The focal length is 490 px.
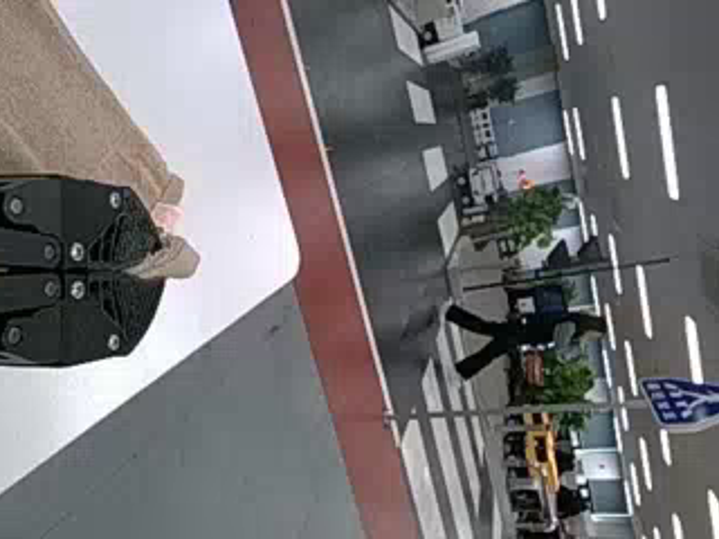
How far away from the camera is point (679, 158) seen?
212.06 inches

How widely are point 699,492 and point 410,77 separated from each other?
7.005 m

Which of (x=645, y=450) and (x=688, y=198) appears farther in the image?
(x=645, y=450)

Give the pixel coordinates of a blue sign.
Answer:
(697,405)

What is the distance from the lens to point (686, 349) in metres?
6.416

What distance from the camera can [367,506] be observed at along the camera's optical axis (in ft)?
9.414

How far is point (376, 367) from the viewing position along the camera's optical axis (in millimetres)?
3418

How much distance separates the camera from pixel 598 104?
9.081m

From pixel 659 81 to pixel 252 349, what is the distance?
5.703 meters

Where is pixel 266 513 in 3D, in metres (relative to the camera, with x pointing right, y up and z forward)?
(-0.384, -0.995, 1.964)

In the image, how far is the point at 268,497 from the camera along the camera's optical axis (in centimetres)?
198.4

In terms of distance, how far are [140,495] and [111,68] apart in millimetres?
1354

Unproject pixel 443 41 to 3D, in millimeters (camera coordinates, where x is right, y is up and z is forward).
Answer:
(1451, 3987, 8587)

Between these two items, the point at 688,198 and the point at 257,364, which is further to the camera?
the point at 688,198

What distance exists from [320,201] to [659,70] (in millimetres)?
4659

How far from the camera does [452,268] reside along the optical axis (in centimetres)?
680.1

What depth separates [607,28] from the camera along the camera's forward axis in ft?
24.267

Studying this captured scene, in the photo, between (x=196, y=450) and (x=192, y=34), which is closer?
(x=192, y=34)
